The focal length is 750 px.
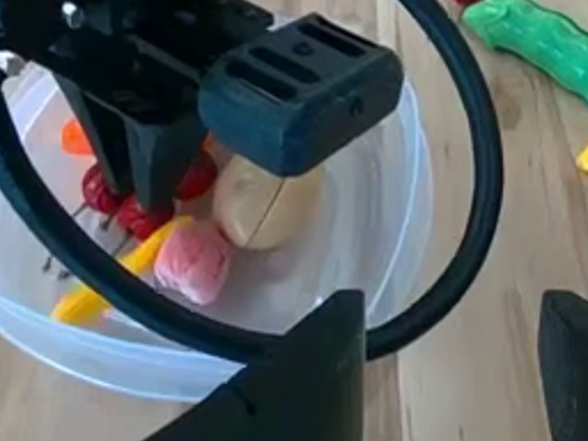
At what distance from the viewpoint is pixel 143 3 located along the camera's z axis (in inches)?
7.88

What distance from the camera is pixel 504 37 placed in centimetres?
40.2

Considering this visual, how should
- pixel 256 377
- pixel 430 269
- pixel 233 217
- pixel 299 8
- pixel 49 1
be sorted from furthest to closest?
pixel 299 8
pixel 430 269
pixel 233 217
pixel 49 1
pixel 256 377

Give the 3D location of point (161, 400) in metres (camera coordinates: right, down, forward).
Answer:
(-0.050, 0.069, 0.298)

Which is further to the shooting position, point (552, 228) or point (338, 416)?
point (552, 228)

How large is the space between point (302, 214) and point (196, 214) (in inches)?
1.67

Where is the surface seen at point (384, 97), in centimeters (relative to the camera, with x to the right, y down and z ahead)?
(2.4, -3.3, 19.6)

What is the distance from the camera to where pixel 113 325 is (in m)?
0.307

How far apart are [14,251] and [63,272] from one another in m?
0.024

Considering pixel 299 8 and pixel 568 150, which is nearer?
pixel 568 150

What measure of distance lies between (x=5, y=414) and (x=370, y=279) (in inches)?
5.94

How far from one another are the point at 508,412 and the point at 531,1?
0.234 metres

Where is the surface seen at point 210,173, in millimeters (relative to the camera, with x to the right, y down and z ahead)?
(-33, -19, 314)

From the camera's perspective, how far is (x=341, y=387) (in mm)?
80

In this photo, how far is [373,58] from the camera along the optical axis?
192mm

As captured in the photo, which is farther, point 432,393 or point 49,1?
point 432,393

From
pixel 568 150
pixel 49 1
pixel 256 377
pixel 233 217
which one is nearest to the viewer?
pixel 256 377

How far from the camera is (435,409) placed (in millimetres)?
297

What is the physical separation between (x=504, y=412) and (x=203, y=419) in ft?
0.829

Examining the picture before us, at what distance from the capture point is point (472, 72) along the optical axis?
183mm

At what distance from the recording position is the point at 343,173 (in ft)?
1.173

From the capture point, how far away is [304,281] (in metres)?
0.324
